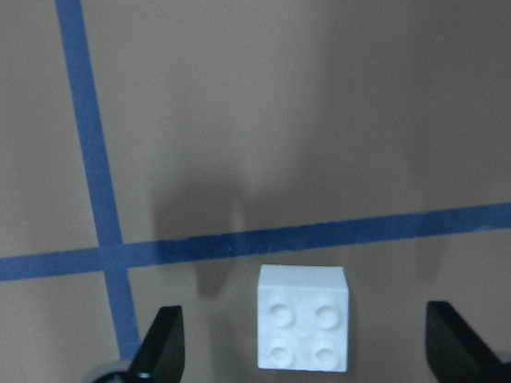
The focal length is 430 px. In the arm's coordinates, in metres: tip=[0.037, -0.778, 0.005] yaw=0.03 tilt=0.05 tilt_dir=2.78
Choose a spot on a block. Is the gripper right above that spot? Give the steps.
Block: at (303, 332)
Where the gripper would land: (302, 316)
Error right in the image ≈ 0.001 m
Error up in the image ≈ -0.002 m
Image right, in the arm's axes = (cos(yaw), sin(yaw)) = (cos(0.03), sin(0.03)) = (1.000, 0.030)
Image up, in the arm's axes = (-sin(yaw), cos(yaw)) = (-0.030, 1.000)
Move = error right · image right + error up · image up = 0.001 · (1.000, 0.030) + (-0.002) · (-0.030, 1.000) = (0.001, -0.002) m
Goal = tip + move = (0.037, -0.778) + (0.001, -0.002) = (0.038, -0.780) m
Distance to move = √(0.001² + (-0.002)²) = 0.002 m
Lined up (within 0.02 m)? 0.002 < 0.02, so yes
